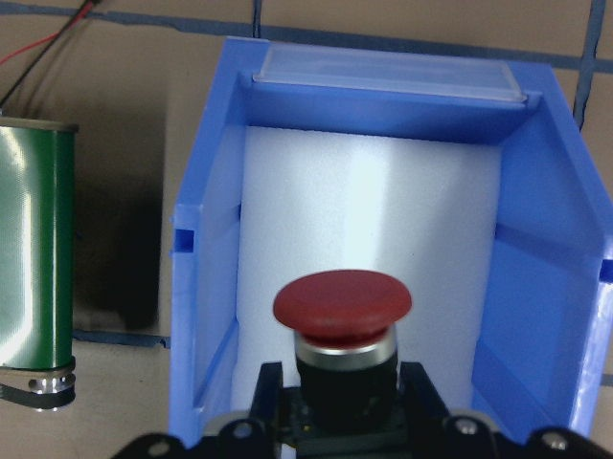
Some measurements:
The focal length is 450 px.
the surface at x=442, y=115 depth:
0.271 metres
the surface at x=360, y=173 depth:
0.303 metres
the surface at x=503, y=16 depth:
0.311 metres
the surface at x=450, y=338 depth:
0.319 metres
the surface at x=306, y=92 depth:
0.259 metres
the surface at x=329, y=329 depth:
0.129 metres
